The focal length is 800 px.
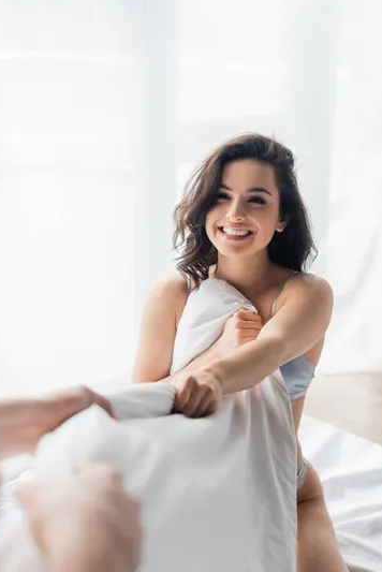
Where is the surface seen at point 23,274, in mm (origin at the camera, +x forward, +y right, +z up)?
(2322, -489, 34)

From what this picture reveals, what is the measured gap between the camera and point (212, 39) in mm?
2568

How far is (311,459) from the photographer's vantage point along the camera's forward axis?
198 centimetres

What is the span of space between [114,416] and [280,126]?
1805 millimetres

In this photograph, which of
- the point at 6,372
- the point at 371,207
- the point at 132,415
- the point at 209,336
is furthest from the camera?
the point at 371,207

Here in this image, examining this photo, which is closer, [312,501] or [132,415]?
[132,415]

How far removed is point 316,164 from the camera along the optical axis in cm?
276

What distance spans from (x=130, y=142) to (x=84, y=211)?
274 millimetres

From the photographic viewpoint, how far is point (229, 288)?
1530 mm

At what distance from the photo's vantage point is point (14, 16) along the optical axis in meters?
2.12

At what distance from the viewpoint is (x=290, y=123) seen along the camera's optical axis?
271cm

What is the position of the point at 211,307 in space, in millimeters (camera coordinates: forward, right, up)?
(1494, 39, -40)

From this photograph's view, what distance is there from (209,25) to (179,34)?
0.11 m

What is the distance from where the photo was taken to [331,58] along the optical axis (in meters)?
2.65

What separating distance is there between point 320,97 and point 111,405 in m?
1.84

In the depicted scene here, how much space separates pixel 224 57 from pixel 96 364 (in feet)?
3.56

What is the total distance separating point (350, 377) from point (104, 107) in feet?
4.14

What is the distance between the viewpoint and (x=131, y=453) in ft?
3.25

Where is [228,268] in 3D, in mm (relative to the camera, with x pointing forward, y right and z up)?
(1568, 73, 34)

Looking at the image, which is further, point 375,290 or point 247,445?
point 375,290

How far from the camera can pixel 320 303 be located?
1460 millimetres

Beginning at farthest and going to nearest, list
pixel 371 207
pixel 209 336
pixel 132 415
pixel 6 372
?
1. pixel 371 207
2. pixel 6 372
3. pixel 209 336
4. pixel 132 415

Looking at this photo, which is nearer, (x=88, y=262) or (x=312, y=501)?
(x=312, y=501)
